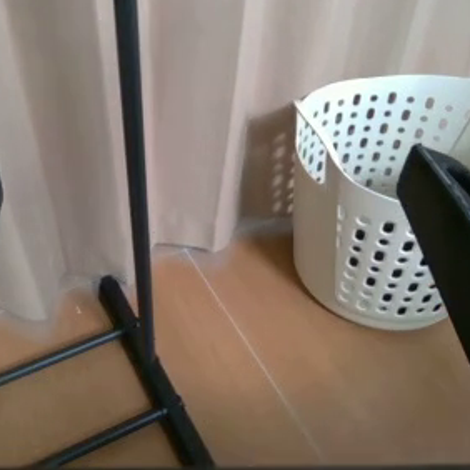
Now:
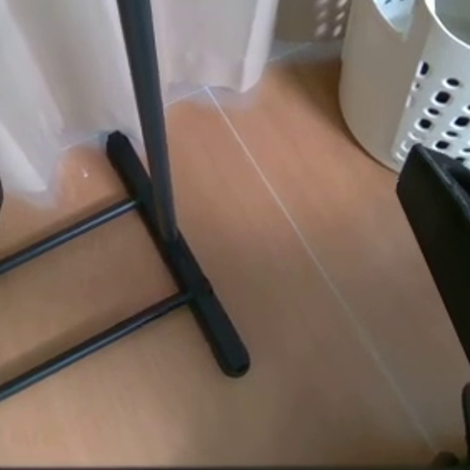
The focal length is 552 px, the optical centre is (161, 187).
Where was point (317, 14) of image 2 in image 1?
[273, 193]
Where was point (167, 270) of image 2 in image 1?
[143, 391]
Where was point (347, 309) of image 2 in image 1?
[305, 431]
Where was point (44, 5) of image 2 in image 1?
[66, 159]
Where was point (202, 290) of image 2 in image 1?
[175, 406]
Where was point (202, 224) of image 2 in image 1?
[177, 355]
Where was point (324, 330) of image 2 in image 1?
[284, 449]
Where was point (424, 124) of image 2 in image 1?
[353, 262]
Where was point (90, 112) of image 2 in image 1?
[89, 257]
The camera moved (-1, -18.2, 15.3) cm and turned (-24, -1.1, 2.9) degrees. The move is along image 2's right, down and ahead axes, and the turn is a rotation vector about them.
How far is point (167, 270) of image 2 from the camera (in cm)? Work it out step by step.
In image 1: (143, 391)
Lens distortion: small
Corrected for the turn = (143, 391) rotated by (24, 1.1, -2.9) degrees = (159, 152)
Disparity in y = 152 − 270 = -118 px
Pixels from centre = 152 − 187 = -35 px
Depth = (focal length × move down − pixels from centre × move ahead) ÷ disparity = (552 × (-18.2) − (-35) × 15.3) ÷ (-118) = (-10046.4 − (-535.5)) ÷ (-118) = -9510.9 ÷ (-118) = 80.6 cm
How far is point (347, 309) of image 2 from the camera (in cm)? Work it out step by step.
In image 1: (305, 431)
Lens distortion: small
Corrected for the turn = (305, 431) rotated by (24, 1.1, -2.9) degrees = (310, 179)
Disparity in y = 179 − 309 = -130 px
Pixels from centre = 179 − 187 = -8 px
Depth = (focal length × move down − pixels from centre × move ahead) ÷ disparity = (552 × (-18.2) − (-8) × 15.3) ÷ (-130) = (-10046.4 − (-122.4)) ÷ (-130) = -9924 ÷ (-130) = 76.3 cm
